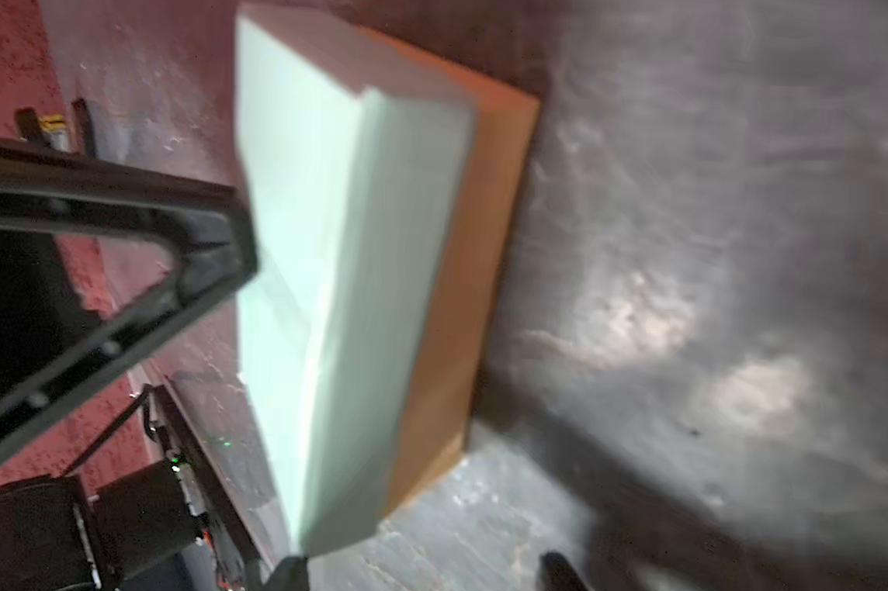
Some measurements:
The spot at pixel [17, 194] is 64 millimetres above the table.
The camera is 66 millimetres above the table.
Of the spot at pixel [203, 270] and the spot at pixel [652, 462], the spot at pixel [652, 462] is lower.
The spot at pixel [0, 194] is 67 millimetres above the table.
